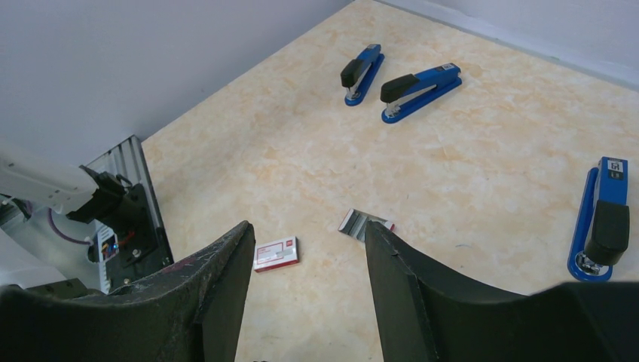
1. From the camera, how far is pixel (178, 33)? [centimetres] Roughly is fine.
around 76 centimetres
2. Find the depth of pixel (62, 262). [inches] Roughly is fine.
around 25 inches
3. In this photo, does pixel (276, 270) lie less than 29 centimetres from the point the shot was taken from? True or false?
false
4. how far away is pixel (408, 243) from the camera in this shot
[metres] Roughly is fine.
around 0.43 metres
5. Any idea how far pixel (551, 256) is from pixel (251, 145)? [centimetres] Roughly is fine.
around 52 centimetres
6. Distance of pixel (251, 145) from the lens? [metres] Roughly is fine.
around 0.66 metres
